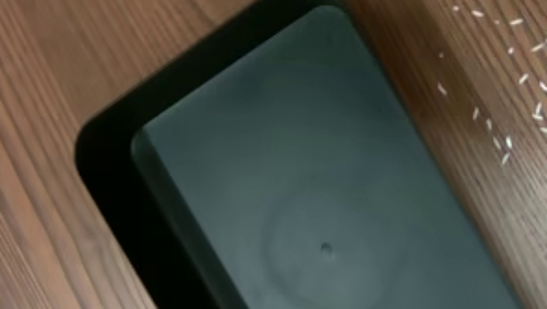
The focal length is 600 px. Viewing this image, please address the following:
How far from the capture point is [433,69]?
0.330 m

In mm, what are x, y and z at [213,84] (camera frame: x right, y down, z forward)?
(-35, -43, 383)

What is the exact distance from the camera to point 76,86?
16.72 inches

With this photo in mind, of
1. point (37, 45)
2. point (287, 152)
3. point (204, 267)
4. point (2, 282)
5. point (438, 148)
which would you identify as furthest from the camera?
point (2, 282)

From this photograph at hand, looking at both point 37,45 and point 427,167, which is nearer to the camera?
point 427,167

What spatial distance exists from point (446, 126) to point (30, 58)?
283mm

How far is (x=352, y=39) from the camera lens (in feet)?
1.131

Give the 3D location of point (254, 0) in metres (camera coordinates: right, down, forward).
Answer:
(-0.010, -0.092, 0.368)

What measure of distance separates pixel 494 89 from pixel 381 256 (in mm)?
117

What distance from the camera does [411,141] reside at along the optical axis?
33.8 cm

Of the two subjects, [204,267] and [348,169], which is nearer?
[348,169]

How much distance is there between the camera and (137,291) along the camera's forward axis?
426mm

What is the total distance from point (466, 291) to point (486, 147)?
0.278 feet

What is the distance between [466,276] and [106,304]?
248 millimetres

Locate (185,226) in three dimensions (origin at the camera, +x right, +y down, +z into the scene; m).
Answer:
(-0.054, 0.046, 0.403)

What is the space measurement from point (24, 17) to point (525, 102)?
331mm

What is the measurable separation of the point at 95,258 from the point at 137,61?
0.452 feet

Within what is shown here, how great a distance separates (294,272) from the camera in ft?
1.235

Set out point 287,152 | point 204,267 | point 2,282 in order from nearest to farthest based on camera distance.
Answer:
point 287,152 → point 204,267 → point 2,282

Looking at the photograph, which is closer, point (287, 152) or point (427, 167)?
point (427, 167)

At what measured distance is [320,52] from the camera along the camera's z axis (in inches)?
13.90

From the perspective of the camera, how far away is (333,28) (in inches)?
13.70

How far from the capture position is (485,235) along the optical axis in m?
0.329
